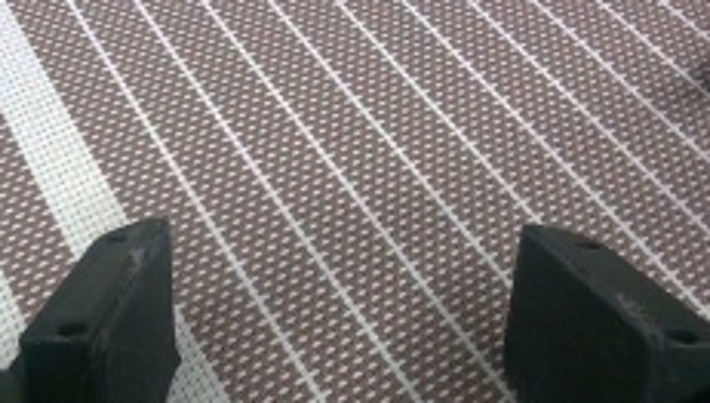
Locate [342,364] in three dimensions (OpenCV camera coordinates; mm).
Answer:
(-2, 26, 104)

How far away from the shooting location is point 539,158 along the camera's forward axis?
0.433 ft

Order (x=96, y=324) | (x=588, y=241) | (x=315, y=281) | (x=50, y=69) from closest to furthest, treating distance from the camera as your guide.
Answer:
(x=96, y=324) → (x=588, y=241) → (x=315, y=281) → (x=50, y=69)

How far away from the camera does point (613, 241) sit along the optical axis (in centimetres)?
12.3

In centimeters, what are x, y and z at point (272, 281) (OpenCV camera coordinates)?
(-1.4, 1.4, 11.1)

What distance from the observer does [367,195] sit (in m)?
0.123

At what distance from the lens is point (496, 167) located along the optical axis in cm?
13.0

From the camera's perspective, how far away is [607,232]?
12.4cm

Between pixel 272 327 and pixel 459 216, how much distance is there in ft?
0.131

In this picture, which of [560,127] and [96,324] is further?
[560,127]

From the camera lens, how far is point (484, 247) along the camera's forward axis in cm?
12.0

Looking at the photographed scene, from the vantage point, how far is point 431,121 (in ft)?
0.442

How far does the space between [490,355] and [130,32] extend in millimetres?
97

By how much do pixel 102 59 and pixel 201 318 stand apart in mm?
62

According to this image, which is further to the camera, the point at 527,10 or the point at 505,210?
the point at 527,10

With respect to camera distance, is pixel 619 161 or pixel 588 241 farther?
pixel 619 161

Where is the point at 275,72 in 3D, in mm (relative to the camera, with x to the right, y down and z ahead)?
(-17, -26, 138)

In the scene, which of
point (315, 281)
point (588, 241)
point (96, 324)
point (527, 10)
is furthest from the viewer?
point (527, 10)

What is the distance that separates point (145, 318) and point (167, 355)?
0.017 m

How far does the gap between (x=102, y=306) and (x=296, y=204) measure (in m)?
0.056

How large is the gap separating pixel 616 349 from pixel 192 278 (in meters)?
0.066

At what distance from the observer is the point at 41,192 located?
0.116m

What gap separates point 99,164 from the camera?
0.121m
